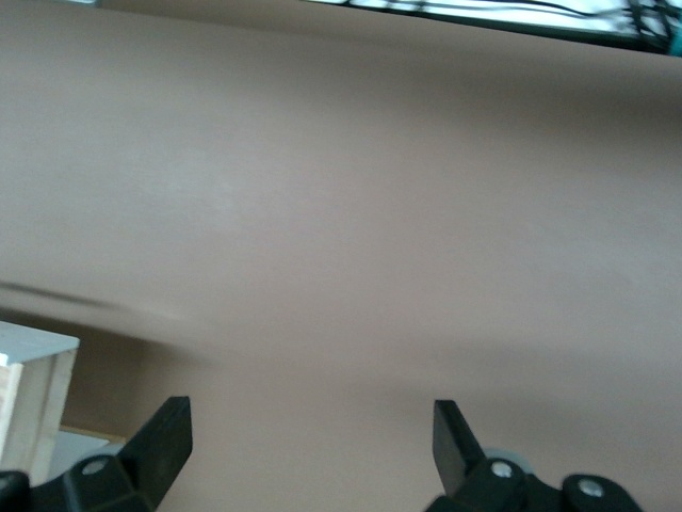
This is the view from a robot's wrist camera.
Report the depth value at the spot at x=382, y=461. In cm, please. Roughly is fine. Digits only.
48
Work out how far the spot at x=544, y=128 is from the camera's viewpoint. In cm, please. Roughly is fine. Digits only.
46
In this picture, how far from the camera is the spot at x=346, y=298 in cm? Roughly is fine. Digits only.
48
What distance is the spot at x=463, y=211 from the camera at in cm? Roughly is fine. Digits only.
47
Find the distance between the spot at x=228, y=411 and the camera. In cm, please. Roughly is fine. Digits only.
49
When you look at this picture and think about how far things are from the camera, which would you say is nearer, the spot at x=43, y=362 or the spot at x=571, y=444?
spot at x=43, y=362
